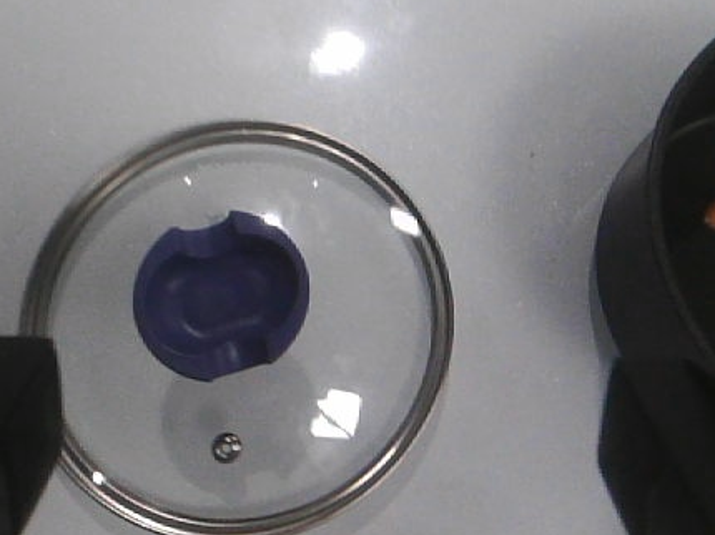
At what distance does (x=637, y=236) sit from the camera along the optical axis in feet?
0.92

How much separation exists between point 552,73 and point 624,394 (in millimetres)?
281

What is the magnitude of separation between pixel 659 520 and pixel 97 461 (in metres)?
0.27

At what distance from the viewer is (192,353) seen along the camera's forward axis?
0.28 m

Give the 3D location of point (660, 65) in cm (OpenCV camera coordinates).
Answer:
(13.4, -8.9, 36.4)

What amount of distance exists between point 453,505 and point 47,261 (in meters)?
0.19

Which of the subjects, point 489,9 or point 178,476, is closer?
point 178,476

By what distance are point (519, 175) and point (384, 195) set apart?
5.9 cm

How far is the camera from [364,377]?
1.090 feet

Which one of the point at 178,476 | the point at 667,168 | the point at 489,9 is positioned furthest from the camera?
the point at 489,9

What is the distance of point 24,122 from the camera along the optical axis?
356 millimetres

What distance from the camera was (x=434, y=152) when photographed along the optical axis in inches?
13.98

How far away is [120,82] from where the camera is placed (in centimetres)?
36.1

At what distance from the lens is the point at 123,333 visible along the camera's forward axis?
1.097 ft

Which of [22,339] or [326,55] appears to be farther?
[326,55]

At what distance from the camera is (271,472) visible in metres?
0.32

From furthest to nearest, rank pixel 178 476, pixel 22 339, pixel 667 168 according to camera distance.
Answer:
pixel 667 168 > pixel 178 476 > pixel 22 339

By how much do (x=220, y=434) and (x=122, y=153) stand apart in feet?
0.43

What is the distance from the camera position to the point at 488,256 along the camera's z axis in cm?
34.5

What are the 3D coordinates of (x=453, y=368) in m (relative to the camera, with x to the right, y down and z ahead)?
(0.038, 0.040, 0.335)

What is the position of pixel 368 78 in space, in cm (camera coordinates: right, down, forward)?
(0.5, -8.5, 36.3)

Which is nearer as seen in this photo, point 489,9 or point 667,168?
point 667,168

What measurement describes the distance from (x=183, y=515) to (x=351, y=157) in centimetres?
15.8
